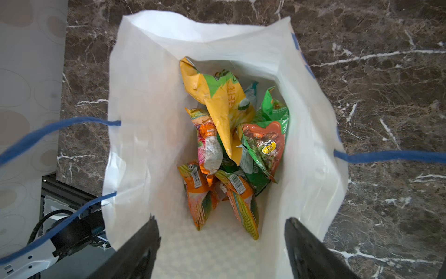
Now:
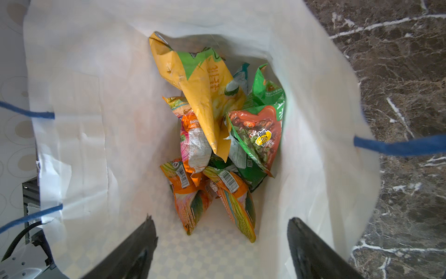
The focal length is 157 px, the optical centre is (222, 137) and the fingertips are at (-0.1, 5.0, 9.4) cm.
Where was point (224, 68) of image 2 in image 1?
[239, 88]
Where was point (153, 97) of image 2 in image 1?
[178, 108]
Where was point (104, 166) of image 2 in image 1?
[145, 164]
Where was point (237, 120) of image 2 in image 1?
[248, 132]
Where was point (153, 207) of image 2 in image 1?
[170, 203]
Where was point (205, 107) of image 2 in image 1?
[224, 120]
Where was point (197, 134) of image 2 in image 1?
[212, 141]
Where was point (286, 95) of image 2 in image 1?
[289, 113]
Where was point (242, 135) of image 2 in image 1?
[251, 144]
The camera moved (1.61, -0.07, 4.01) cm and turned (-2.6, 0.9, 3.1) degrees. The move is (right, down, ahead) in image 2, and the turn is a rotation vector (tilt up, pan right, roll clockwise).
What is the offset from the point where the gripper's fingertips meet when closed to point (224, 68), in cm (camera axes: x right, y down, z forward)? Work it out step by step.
Same point in image 1: (239, 88)
Lens distortion: small, but non-square pixels can throw off triangulation
Depth ≈ 20.4 cm
Right of the camera ≈ 0.3 cm
Down from the camera ≈ -8.5 cm
Offset = (right, down, depth) - fingertips = (0.3, -8.5, 20.4) - (-0.1, 5.0, 9.4) = (0.4, -13.5, 11.0) cm
Would closing now pinch that exact spot? no
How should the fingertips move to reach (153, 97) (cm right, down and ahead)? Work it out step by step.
Same point in image 1: (178, 108)
Lens distortion: small
Without the rotation = (178, 108) rotated by (2.6, -0.9, -3.1) degrees = (173, 103)
Parallax in x = 173 - 153 = 20 px
Pixels from centre = 173 - 222 = -49 px
Depth = (focal length × move right - pixels from centre × move ahead) / parallax = (157 × 1.61 - (-49) × 4.01) / 20 = (252.77 - (-196.49)) / 20 = 449.26 / 20 = 22.5 cm
Right of the camera ≈ -10.0 cm
Down from the camera ≈ -5.4 cm
Offset = (right, down, depth) - fingertips = (-10.0, -5.4, 22.5) - (-0.1, 5.0, 9.4) = (-9.9, -10.4, 13.1) cm
Would closing now pinch that exact spot? no
